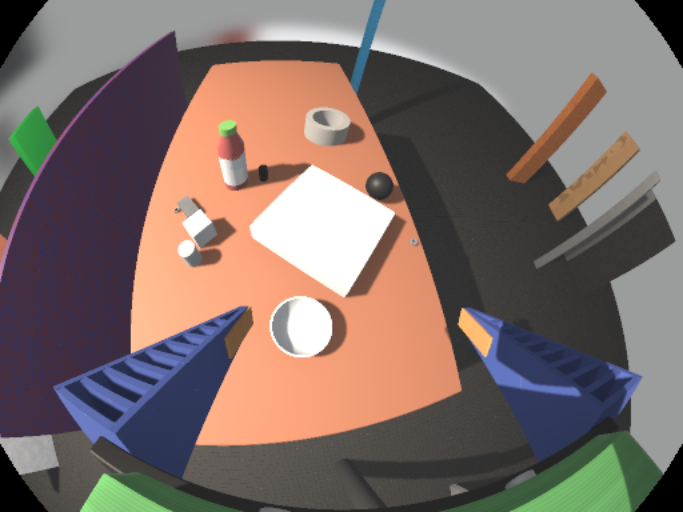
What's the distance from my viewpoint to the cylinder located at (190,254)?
0.319 m
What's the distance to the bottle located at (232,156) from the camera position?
0.355 m
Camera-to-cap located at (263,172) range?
0.431 m
